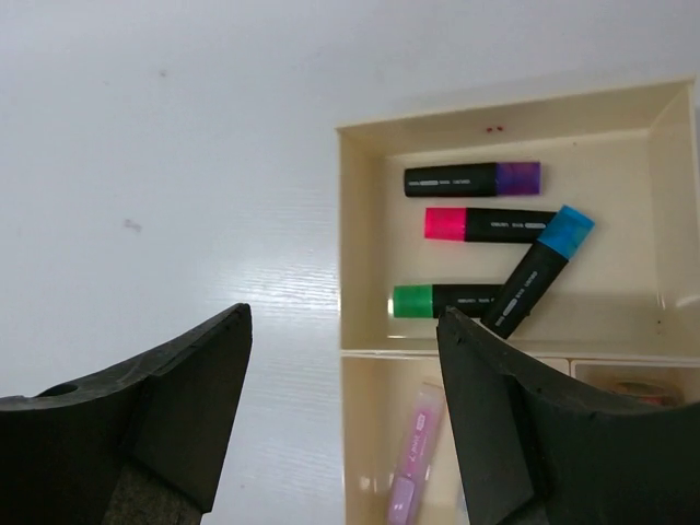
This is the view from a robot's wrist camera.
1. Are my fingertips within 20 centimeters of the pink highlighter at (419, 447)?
No.
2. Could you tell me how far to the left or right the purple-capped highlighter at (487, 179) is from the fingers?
Right by 10.3 centimeters.
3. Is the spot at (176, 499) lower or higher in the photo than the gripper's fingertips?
Lower.
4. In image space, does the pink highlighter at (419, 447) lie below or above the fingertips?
Below.
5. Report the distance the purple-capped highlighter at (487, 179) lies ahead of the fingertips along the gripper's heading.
18.0 centimeters.
